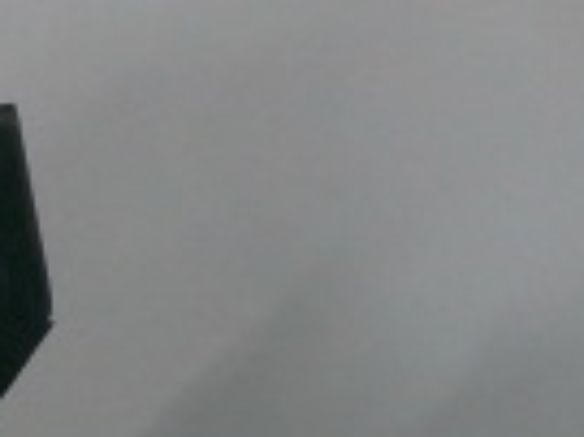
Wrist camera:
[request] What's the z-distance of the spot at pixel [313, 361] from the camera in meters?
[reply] 0.131
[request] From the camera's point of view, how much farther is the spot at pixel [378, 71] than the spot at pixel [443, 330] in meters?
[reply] 0.022
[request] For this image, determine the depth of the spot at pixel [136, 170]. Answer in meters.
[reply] 0.149
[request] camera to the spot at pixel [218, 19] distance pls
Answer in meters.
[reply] 0.161
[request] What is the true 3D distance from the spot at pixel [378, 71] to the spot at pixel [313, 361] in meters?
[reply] 0.050
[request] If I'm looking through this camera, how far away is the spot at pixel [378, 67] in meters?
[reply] 0.153
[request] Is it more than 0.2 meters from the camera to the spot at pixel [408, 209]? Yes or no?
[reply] No.
